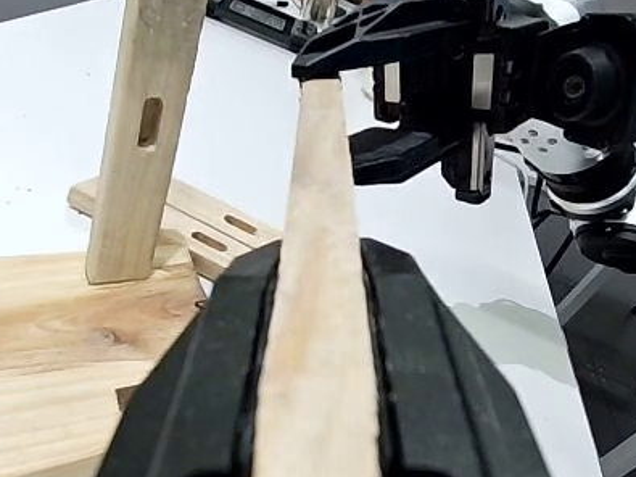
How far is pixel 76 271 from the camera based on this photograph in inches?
12.63

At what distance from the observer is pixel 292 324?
0.220ft

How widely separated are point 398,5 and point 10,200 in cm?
33.3

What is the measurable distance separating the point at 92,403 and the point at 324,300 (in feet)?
0.76

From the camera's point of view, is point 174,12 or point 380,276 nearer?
point 380,276

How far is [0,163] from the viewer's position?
41.5 centimetres

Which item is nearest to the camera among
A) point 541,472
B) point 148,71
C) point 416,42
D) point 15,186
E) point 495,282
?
point 541,472

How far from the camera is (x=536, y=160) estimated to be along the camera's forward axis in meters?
0.34

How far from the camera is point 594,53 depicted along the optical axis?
180 millimetres

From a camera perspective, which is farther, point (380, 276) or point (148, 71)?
point (148, 71)

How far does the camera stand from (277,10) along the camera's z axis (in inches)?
35.97

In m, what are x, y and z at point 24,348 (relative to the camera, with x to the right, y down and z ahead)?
(-0.153, 0.058, 0.268)

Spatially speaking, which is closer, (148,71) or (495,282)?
(148,71)

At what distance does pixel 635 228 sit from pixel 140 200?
35.6 centimetres

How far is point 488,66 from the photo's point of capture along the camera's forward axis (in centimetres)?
19.3

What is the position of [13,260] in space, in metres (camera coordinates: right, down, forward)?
(-0.186, 0.013, 0.313)

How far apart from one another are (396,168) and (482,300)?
0.31m

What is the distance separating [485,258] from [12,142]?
477 mm

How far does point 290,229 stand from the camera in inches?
3.31

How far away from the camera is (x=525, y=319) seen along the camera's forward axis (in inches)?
18.68

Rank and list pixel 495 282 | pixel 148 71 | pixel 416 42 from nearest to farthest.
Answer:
pixel 416 42, pixel 148 71, pixel 495 282

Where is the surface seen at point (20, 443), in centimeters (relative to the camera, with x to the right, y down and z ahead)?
(-13.4, 9.3, 23.1)

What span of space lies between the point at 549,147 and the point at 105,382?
31.1 cm
